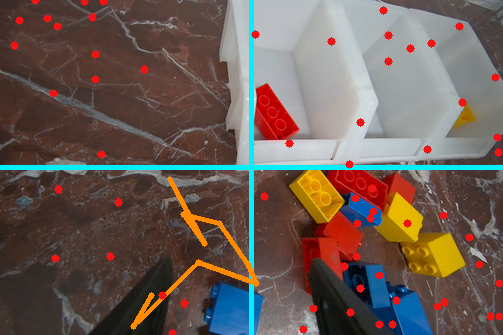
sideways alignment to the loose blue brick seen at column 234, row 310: 0.004 metres left
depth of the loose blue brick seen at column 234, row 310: 0.163 metres
